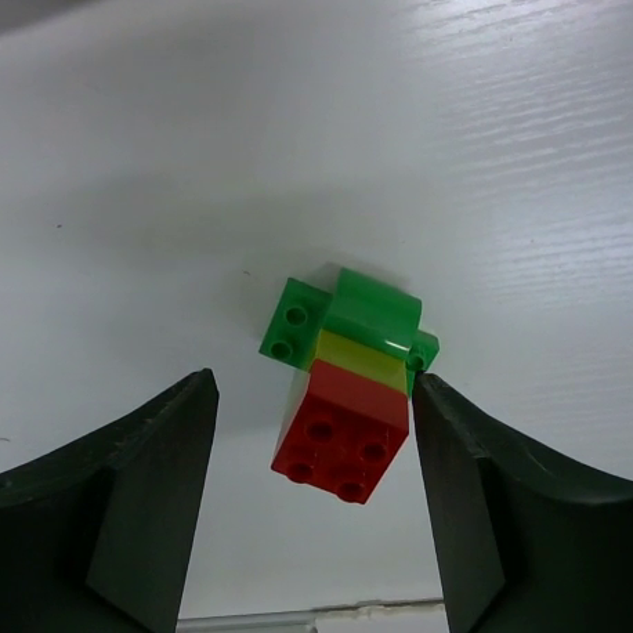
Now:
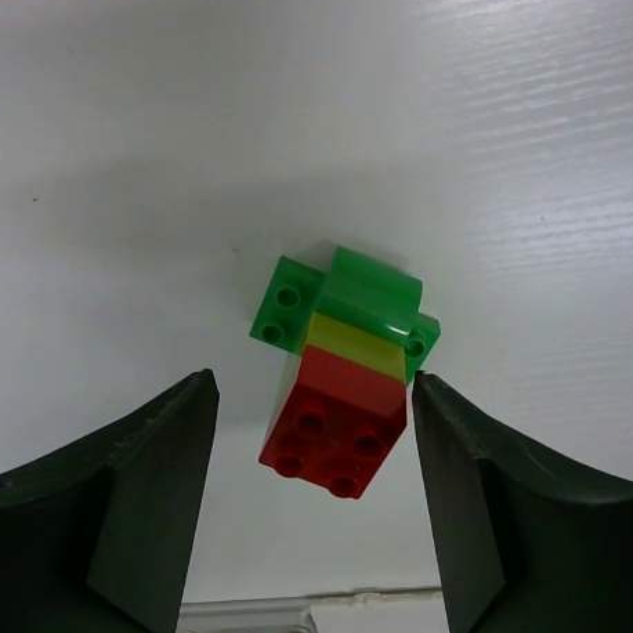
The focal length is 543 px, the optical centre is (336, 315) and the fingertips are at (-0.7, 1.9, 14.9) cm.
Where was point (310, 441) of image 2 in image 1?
[319, 448]
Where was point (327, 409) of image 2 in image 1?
[335, 417]
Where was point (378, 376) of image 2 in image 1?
[381, 388]
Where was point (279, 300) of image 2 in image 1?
[288, 319]
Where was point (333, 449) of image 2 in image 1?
[341, 456]
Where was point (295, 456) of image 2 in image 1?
[305, 463]
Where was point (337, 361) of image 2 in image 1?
[344, 374]
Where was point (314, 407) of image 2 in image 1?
[323, 416]
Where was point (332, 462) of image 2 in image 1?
[340, 467]
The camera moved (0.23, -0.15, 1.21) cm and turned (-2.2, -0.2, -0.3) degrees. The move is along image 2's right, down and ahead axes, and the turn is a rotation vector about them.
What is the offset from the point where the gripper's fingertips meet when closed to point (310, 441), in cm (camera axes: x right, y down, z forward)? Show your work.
Match in image 1: (319, 448)
Lens distortion: small
Corrected for the turn = (319, 448) rotated by (2.2, 0.2, 0.3) degrees = (320, 426)
Parallax in y = 426 − 441 = -15 px
Pixels from centre = 426 − 315 = 111 px
Depth = (focal length × move down − pixels from centre × move ahead) ÷ parallax = (543 × (-0.15) − 111 × 1.21) ÷ (-15) = (-81.45 − 134.31) ÷ (-15) = -215.76 ÷ (-15) = 14.4 cm
Right of the camera = (x − centre x) × depth ÷ focal length = (310 − 336) × 14.4 ÷ 543 = -0.7 cm
Down from the camera = (y − centre y) × depth ÷ focal length = (441 − 315) × 14.4 ÷ 543 = 3.3 cm
From the fingertips = (right, down, depth) − fingertips = (-0.7, 3.3, 14.4) − (-0.7, 1.9, 14.9) = (0.0, 1.4, -0.5) cm
Would the fingertips close on that exact spot? yes
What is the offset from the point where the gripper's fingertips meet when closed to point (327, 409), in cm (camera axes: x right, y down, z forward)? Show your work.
Match in image 1: (335, 417)
Lens distortion: small
Corrected for the turn = (335, 417) rotated by (2.2, 0.2, 0.3) degrees = (336, 396)
Parallax in y = 396 − 409 = -13 px
Pixels from centre = 396 − 315 = 81 px
Depth = (focal length × move down − pixels from centre × move ahead) ÷ parallax = (543 × (-0.15) − 81 × 1.21) ÷ (-13) = (-81.45 − 98.01) ÷ (-13) = -179.46 ÷ (-13) = 13.8 cm
Right of the camera = (x − centre x) × depth ÷ focal length = (327 − 336) × 13.8 ÷ 543 = -0.2 cm
Down from the camera = (y − centre y) × depth ÷ focal length = (409 − 315) × 13.8 ÷ 543 = 2.4 cm
From the fingertips = (right, down, depth) − fingertips = (-0.2, 2.4, 13.8) − (-0.7, 1.9, 14.9) = (0.5, 0.5, -1.1) cm
Would the fingertips close on that exact spot? yes
